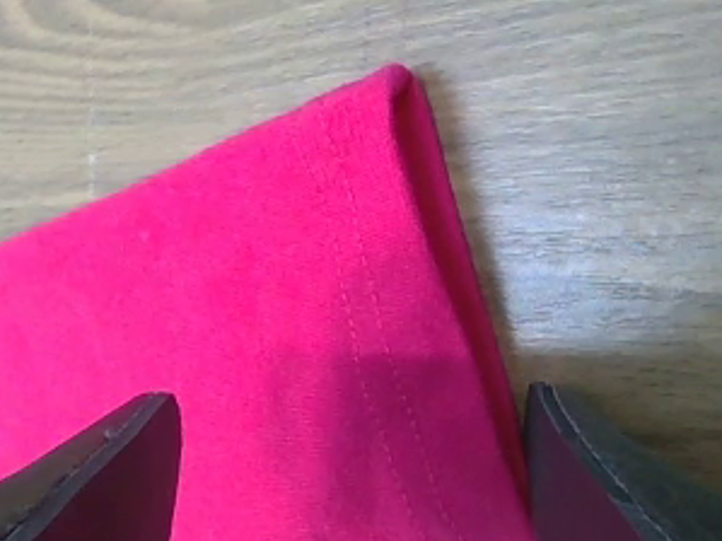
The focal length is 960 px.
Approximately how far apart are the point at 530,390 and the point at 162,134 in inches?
3.62

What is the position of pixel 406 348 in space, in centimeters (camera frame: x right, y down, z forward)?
(0.8, 1.3, 16.1)

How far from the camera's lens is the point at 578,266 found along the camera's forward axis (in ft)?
0.480

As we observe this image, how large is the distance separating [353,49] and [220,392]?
0.070m

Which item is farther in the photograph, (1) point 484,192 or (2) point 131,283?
(2) point 131,283

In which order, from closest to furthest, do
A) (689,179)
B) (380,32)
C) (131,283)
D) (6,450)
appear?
(689,179) → (380,32) → (131,283) → (6,450)

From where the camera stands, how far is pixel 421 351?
15.9 cm

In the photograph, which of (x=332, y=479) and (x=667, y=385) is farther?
(x=332, y=479)

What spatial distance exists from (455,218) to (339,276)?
2.4 centimetres

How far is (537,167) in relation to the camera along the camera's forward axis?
5.87 inches

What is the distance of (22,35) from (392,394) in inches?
4.71

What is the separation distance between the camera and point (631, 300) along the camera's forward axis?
142 mm

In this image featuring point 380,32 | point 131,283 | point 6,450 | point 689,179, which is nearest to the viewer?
point 689,179

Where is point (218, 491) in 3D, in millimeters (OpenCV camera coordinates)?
(-28, 43, 187)

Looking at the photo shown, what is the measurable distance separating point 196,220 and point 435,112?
5.4 centimetres

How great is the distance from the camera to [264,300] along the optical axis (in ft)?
0.583

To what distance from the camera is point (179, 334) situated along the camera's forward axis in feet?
0.625

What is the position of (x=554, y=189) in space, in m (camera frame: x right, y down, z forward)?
(0.030, -0.013, 0.148)

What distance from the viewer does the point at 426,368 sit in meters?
0.159

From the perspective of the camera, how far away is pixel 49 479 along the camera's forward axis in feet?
0.344

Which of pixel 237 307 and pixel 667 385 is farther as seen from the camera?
pixel 237 307

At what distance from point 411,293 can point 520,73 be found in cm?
4.0

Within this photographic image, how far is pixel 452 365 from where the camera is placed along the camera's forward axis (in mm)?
156
